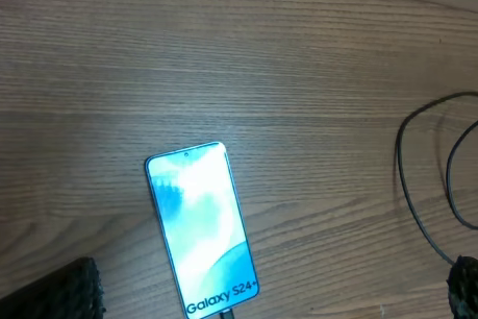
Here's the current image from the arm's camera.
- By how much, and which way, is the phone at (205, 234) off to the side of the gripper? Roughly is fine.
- It's 5 cm to the left.
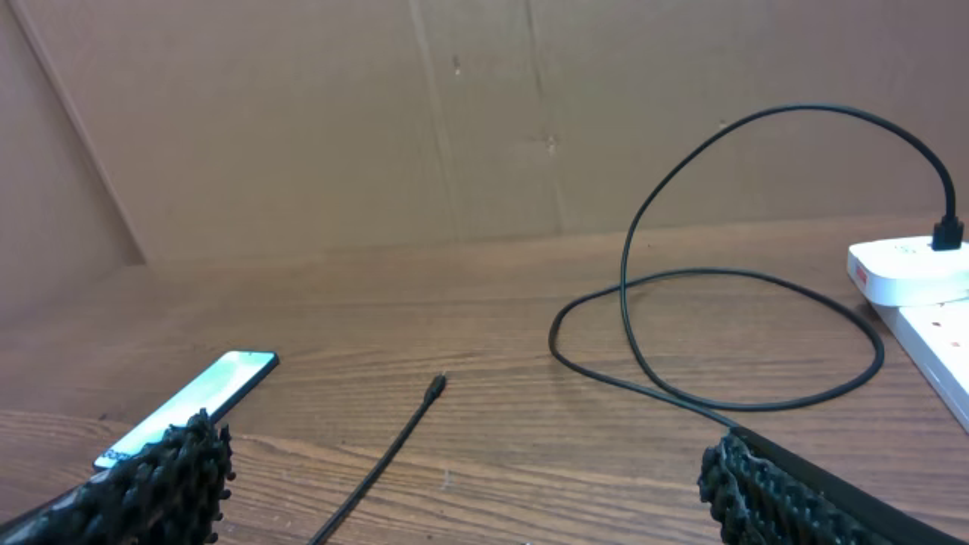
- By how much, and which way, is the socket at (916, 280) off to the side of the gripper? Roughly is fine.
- It's 29 cm to the right.
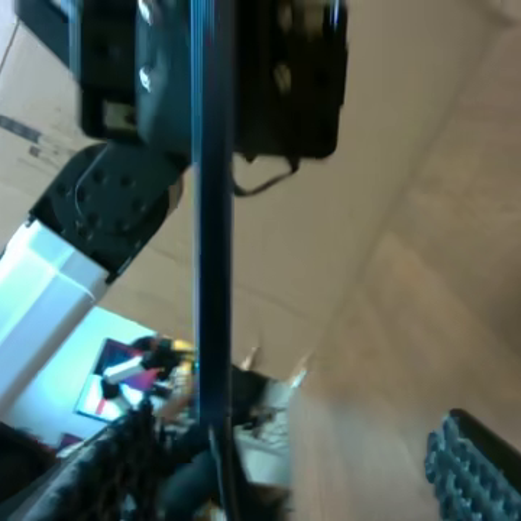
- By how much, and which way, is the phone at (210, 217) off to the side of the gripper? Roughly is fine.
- It's 2 cm to the left.
